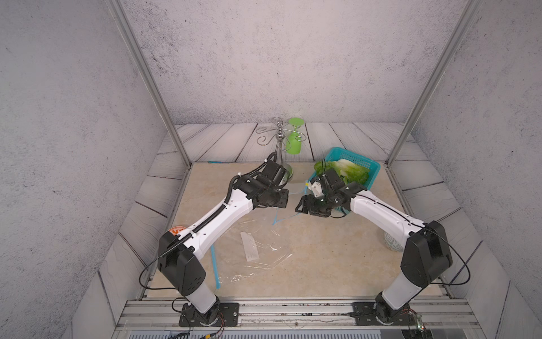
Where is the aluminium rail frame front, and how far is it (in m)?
(465, 323), 0.726 m
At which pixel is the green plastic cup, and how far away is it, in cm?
(293, 142), 108.3 cm
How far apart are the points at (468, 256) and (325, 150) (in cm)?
75.6
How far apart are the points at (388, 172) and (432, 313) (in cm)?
69.2
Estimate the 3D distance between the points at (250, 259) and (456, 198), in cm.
83.8
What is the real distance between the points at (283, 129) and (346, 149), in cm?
45.0
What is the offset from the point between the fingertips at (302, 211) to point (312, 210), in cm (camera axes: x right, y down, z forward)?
2.2, -2.0, -10.6
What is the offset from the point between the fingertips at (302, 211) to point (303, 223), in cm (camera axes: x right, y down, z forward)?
2.0, 7.2, 12.9
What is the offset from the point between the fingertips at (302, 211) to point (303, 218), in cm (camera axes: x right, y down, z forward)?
1.9, 5.5, 15.0
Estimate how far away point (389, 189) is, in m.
1.12
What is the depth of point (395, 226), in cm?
50.1
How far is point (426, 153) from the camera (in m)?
0.97
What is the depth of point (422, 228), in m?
0.47
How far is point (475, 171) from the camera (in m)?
0.73
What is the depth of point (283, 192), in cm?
71.1
